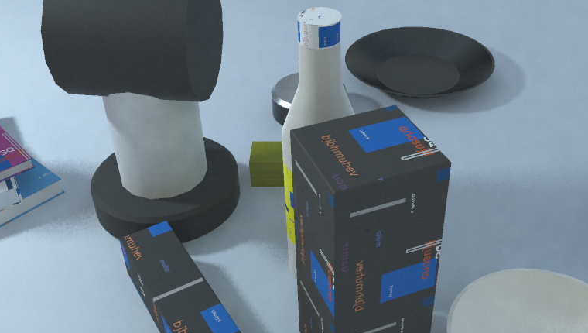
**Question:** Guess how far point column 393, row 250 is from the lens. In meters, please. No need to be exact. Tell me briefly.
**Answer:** Somewhere near 0.42 m.

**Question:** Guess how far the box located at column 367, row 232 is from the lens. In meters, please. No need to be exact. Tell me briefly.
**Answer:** Somewhere near 0.41 m.

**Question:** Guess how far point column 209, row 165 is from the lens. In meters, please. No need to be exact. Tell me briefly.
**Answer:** Somewhere near 0.67 m.

